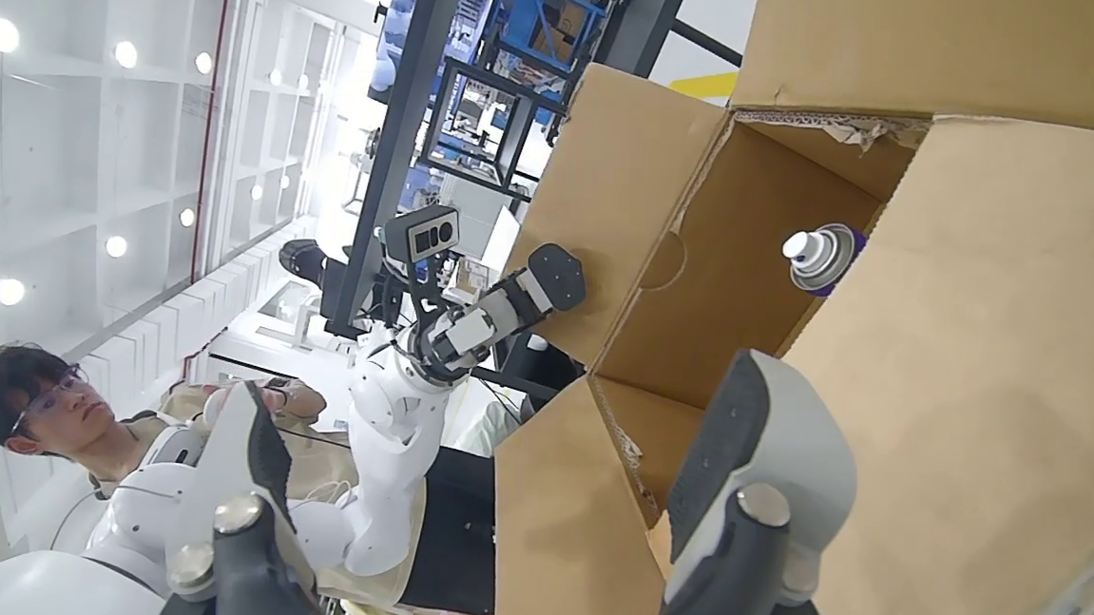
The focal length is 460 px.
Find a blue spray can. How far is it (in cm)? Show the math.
Pixel: (820, 257)
Endpoints: (795, 285), (839, 224)
Size in pixels = sqrt((839 - 795)^2 + (285 - 224)^2) = 75 px
Physical size: about 4.5 cm
Distance from the camera = focal length * physical size / size in pixels = 460 * 4.5 / 75 = 27.6 cm
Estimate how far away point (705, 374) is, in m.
0.427
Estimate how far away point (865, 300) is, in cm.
16.9
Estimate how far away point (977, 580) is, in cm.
11.6
